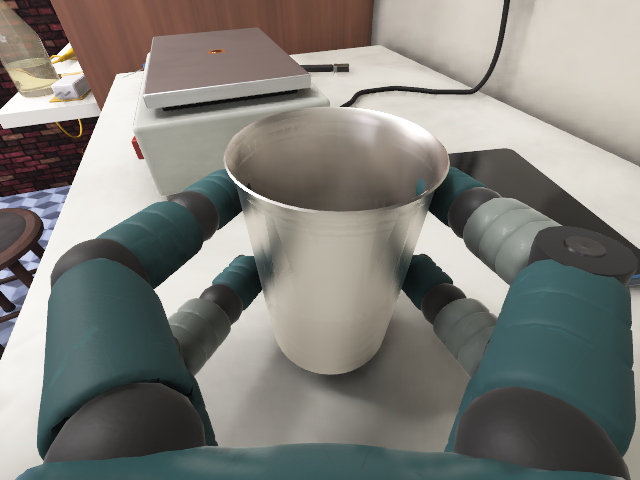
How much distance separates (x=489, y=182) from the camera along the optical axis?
25.8 cm

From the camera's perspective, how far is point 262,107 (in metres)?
0.242

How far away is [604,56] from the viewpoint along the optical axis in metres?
0.305

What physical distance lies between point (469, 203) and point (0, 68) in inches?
82.94

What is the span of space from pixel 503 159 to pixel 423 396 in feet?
0.729

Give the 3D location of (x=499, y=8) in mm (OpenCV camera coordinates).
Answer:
(211, -272, 396)

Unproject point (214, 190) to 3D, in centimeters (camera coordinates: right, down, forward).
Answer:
(-3.2, -1.5, 10.2)

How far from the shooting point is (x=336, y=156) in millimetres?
135

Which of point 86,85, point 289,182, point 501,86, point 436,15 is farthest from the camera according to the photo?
point 86,85

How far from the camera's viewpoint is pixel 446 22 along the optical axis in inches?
18.96

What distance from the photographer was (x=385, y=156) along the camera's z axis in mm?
127

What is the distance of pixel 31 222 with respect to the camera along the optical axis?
1.009 m

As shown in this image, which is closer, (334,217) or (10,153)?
(334,217)

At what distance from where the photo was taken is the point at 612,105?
1.011ft

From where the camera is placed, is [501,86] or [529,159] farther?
[501,86]

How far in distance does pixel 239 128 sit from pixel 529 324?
23.0 cm

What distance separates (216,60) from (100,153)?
0.499ft

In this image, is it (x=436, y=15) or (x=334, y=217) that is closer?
(x=334, y=217)

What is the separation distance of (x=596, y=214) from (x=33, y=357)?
0.354m

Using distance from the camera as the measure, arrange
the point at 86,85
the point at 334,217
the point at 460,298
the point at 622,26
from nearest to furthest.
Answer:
the point at 334,217 → the point at 460,298 → the point at 622,26 → the point at 86,85

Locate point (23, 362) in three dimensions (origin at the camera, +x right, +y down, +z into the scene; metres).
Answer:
(-0.144, 0.060, 0.164)

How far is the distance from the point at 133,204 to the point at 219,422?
0.190 meters

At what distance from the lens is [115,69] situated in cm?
58.0
